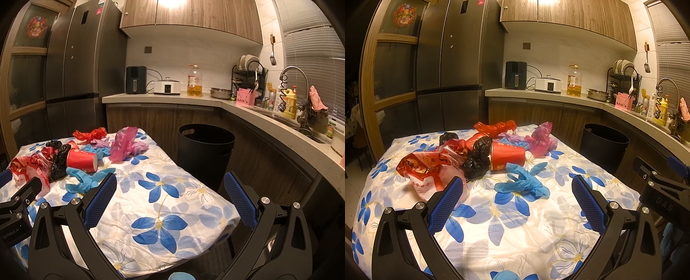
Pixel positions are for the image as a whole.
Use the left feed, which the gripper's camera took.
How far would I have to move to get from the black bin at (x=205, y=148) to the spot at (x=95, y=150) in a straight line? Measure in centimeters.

35.3 centimeters.

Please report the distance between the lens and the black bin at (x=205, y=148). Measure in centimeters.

39.6 centimeters.

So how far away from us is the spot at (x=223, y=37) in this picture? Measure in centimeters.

106.0 centimeters.

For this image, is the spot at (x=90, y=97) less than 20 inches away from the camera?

No.

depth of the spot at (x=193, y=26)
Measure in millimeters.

914 millimeters.

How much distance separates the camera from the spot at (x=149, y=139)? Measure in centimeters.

61.8 centimeters.

